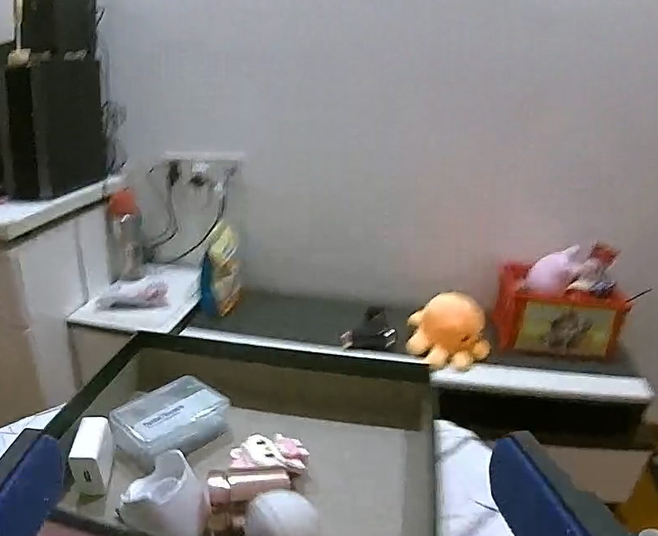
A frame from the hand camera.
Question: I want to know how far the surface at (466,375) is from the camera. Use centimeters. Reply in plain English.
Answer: Its depth is about 111 centimetres.

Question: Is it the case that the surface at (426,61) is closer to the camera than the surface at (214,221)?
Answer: Yes

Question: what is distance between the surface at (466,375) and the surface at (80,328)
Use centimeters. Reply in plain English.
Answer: Straight line: 95 centimetres.

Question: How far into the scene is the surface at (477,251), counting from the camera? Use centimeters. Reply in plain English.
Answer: 137 centimetres or so.

